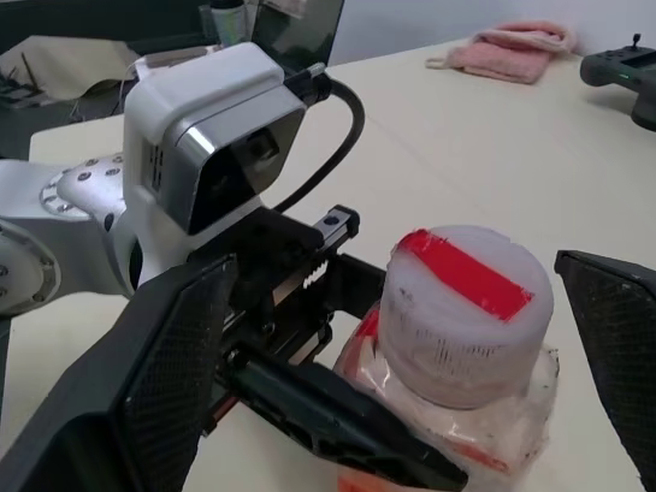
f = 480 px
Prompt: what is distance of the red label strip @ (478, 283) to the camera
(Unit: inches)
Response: 4.1 in.

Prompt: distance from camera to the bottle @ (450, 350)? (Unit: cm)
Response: 10.0 cm.

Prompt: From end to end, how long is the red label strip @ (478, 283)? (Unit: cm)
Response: 3.1 cm.

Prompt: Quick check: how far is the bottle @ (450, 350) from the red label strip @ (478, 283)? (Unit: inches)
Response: 0.6 in.

